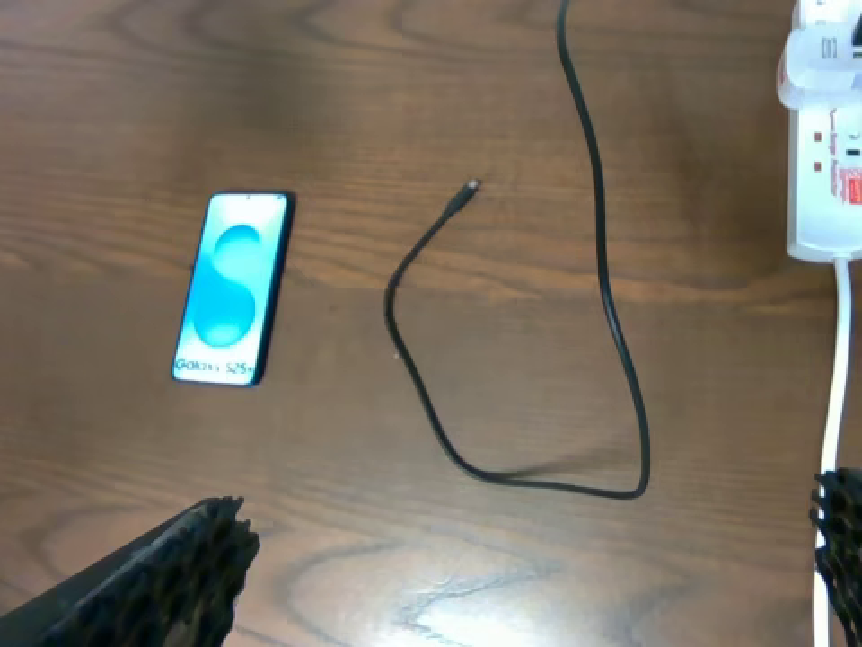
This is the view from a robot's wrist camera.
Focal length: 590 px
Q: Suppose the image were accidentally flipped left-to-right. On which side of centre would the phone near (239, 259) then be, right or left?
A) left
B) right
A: B
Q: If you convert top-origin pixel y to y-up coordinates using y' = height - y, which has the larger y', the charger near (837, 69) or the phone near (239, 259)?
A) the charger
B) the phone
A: A
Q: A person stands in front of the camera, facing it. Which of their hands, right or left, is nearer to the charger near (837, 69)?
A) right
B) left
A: B
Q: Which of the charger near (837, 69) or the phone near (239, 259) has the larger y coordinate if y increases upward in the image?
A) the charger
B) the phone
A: A
